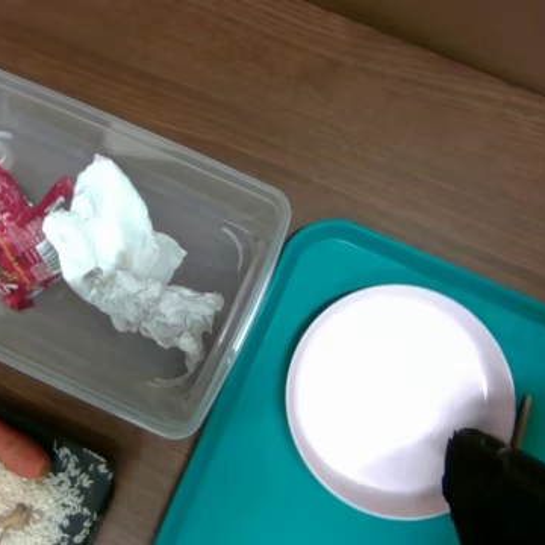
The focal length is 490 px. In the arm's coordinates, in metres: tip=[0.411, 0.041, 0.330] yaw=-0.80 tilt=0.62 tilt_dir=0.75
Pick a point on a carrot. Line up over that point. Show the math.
Carrot: at (15, 448)
Spot straight below the gripper: (208, 375)
Gap right in the picture ≈ -0.156 m
Gap up in the picture ≈ -0.060 m
Picture right, in the arm's axes = (cos(yaw), sin(yaw)) = (cos(-0.80), sin(-0.80)) = (0.697, -0.717)
Picture up, in the arm's axes = (-sin(yaw), cos(yaw)) = (0.717, 0.697)
Move = gap right · picture right + gap up · picture up = -0.156 · (0.697, -0.717) + (-0.060) · (0.717, 0.697) = (-0.152, 0.070) m
Goal = tip + move = (0.411, 0.041) + (-0.152, 0.070) = (0.259, 0.111) m
Distance to move = √((-0.152)² + 0.070²) = 0.167 m
Lined up before moving (within 0.02 m)? 0.167 ≥ 0.02, so no
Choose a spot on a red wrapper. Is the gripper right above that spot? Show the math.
Red wrapper: at (18, 252)
Spot straight below the gripper: (208, 375)
Gap right in the picture ≈ -0.158 m
Gap up in the picture ≈ 0.100 m
Picture right, in the arm's axes = (cos(yaw), sin(yaw)) = (cos(-0.80), sin(-0.80)) = (0.697, -0.717)
Picture up, in the arm's axes = (-sin(yaw), cos(yaw)) = (0.717, 0.697)
Move = gap right · picture right + gap up · picture up = -0.158 · (0.697, -0.717) + 0.100 · (0.717, 0.697) = (-0.038, 0.183) m
Goal = tip + move = (0.411, 0.041) + (-0.038, 0.183) = (0.373, 0.224) m
Distance to move = √((-0.038)² + 0.183²) = 0.187 m
Lined up (within 0.02 m)? 0.187 ≥ 0.02, so no
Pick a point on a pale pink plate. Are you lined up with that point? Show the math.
Pale pink plate: at (398, 379)
Spot straight below the gripper: (208, 375)
Gap right in the picture ≈ 0.163 m
Gap up in the picture ≈ -0.003 m
Picture right, in the arm's axes = (cos(yaw), sin(yaw)) = (cos(-0.80), sin(-0.80)) = (0.697, -0.717)
Picture up, in the arm's axes = (-sin(yaw), cos(yaw)) = (0.717, 0.697)
Move = gap right · picture right + gap up · picture up = 0.163 · (0.697, -0.717) + (-0.003) · (0.717, 0.697) = (0.111, -0.119) m
Goal = tip + move = (0.411, 0.041) + (0.111, -0.119) = (0.522, -0.078) m
Distance to move = √(0.111² + (-0.119)²) = 0.163 m
Lined up (within 0.02 m)? 0.163 ≥ 0.02, so no
